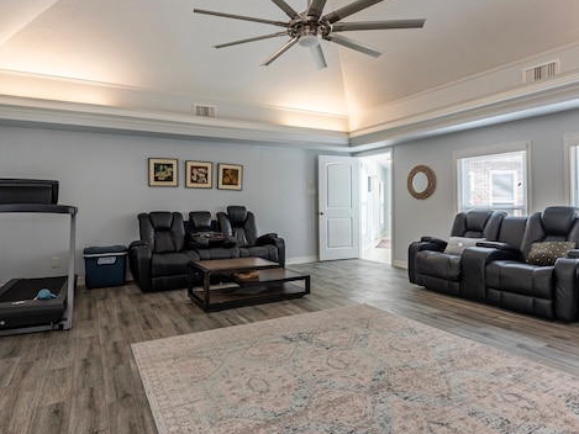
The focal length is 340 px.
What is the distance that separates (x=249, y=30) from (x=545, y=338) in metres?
4.76

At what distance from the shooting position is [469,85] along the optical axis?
517 centimetres

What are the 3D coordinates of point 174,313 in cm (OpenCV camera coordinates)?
(-128, 107, 369)

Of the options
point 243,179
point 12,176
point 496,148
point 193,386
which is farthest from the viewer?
point 243,179

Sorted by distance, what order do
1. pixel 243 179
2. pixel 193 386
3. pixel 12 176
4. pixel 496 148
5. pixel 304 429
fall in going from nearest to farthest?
1. pixel 304 429
2. pixel 193 386
3. pixel 12 176
4. pixel 496 148
5. pixel 243 179

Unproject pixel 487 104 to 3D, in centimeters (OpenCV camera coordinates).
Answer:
(253, -147, 482)

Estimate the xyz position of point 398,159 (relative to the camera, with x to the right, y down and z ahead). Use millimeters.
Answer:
(2047, -1109, 6934)

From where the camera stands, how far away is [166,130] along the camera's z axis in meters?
5.12

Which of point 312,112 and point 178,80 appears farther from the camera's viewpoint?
point 312,112

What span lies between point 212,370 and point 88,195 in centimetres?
393

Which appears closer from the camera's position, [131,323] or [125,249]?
[131,323]

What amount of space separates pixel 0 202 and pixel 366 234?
344 inches

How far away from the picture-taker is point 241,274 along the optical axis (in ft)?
14.8

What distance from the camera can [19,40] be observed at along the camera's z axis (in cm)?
385

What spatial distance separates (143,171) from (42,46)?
2.14m

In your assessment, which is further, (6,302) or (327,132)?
(327,132)

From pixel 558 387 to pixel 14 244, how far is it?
6026 millimetres

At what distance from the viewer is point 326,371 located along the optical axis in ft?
8.06

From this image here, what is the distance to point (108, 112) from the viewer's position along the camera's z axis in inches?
181

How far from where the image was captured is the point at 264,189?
671 cm

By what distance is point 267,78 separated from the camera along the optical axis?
564 cm

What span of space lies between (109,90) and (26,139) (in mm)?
1379

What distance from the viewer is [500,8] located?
411cm
